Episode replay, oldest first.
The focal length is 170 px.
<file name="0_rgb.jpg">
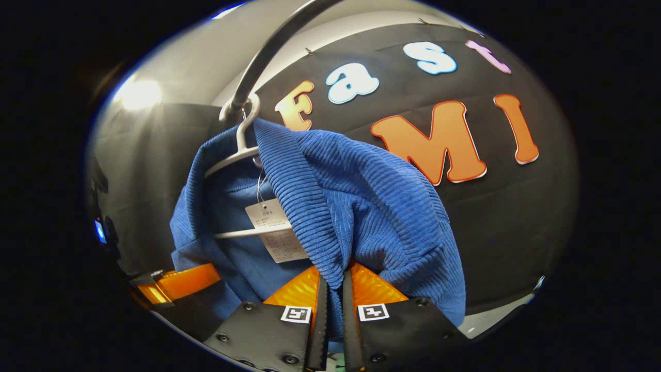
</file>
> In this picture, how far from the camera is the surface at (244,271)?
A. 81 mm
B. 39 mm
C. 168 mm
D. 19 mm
C
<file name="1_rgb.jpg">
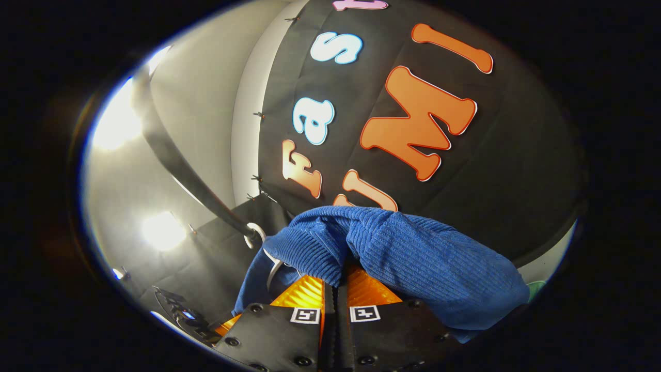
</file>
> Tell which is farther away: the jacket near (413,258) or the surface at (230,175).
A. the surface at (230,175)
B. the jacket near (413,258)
A
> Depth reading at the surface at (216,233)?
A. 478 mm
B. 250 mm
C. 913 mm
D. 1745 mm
C
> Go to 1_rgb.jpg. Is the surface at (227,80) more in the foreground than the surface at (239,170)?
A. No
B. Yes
B
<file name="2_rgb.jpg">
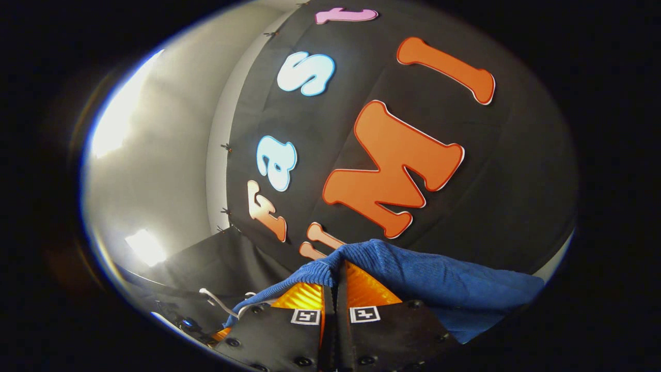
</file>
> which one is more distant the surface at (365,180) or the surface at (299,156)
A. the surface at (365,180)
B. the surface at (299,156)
B
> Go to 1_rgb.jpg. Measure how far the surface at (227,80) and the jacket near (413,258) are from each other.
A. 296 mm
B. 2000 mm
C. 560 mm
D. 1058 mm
B
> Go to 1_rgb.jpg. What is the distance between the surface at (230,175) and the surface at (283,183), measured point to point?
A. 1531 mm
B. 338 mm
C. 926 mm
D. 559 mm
A
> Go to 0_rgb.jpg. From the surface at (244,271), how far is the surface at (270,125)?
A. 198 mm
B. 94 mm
A
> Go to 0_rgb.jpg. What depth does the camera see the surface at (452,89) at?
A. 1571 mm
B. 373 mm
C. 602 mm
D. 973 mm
B
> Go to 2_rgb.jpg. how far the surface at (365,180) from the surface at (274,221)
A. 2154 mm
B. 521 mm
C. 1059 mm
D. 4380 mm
B
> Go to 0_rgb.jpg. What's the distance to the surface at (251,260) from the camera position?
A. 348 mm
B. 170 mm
B
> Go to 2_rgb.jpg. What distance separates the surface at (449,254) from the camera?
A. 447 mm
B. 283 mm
A
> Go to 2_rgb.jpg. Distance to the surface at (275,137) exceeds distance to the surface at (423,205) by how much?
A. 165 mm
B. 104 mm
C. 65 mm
A
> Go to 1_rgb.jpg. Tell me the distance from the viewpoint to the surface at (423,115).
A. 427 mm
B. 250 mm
A
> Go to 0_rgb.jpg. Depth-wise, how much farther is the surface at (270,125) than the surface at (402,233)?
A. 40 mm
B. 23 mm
A
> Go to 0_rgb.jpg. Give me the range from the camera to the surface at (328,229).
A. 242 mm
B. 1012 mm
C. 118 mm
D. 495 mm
C
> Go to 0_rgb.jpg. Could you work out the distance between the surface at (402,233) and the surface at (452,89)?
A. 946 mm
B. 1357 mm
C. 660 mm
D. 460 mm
C
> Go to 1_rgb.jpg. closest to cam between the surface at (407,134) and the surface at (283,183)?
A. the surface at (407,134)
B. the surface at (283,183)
A
